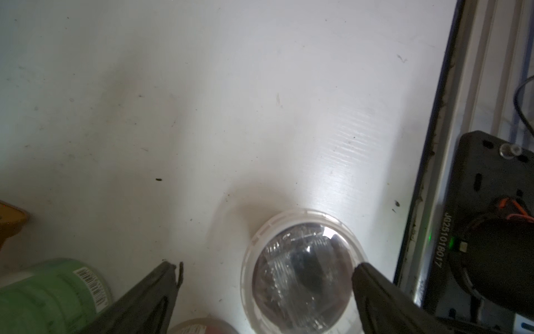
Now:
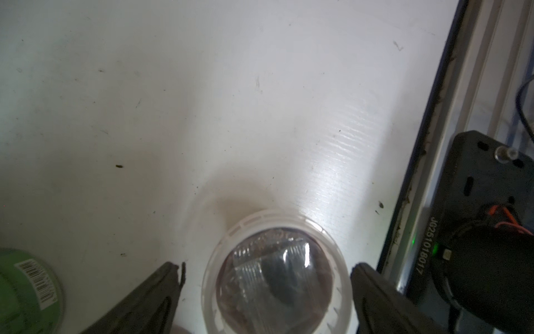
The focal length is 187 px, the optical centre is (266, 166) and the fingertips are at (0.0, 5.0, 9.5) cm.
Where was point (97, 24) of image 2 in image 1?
[137, 56]
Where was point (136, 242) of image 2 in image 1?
[175, 247]
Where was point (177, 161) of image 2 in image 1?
[209, 172]
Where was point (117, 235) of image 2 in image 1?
[158, 242]
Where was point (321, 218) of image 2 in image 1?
[342, 218]
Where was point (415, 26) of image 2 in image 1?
[415, 40]
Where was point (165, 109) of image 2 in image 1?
[197, 126]
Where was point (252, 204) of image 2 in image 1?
[276, 208]
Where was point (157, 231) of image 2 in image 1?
[193, 237]
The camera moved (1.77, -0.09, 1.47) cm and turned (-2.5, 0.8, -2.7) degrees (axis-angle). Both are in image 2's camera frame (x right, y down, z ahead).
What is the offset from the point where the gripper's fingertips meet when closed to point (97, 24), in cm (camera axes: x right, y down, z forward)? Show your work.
In image 1: (137, 56)
Lens distortion: small
Without the rotation = (137, 56) rotated by (2.5, -0.8, 2.7) degrees = (135, 37)
Parallax in x = 135 - 97 = 38 px
Pixels from centre = 135 - 266 = -131 px
Depth = (focal length * move right - pixels from centre * move ahead) / parallax = (187 * 1.77 - (-131) * 1.47) / 38 = (330.99 - (-192.57)) / 38 = 523.56 / 38 = 13.8 cm
Right of the camera ~ -12.5 cm
Down from the camera ~ -9.9 cm
Offset = (right, down, depth) - fingertips = (-12.5, -9.9, 13.8) - (0.0, 5.0, 9.5) = (-12.5, -14.9, 4.3) cm
Between the fingers? no
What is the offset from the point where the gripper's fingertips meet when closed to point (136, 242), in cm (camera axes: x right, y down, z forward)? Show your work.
In image 1: (175, 247)
Lens distortion: small
Without the rotation = (175, 247) rotated by (2.5, -0.8, 2.7) degrees = (170, 234)
Parallax in x = 170 - 136 = 34 px
Pixels from centre = 170 - 266 = -96 px
Depth = (focal length * move right - pixels from centre * move ahead) / parallax = (187 * 1.77 - (-96) * 1.47) / 34 = (330.99 - (-141.12)) / 34 = 472.11 / 34 = 13.9 cm
Right of the camera ~ -9.7 cm
Down from the camera ~ 5.3 cm
Offset = (right, down, depth) - fingertips = (-9.7, 5.3, 13.9) - (0.0, 5.0, 9.5) = (-9.7, 0.3, 4.4) cm
Between the fingers? no
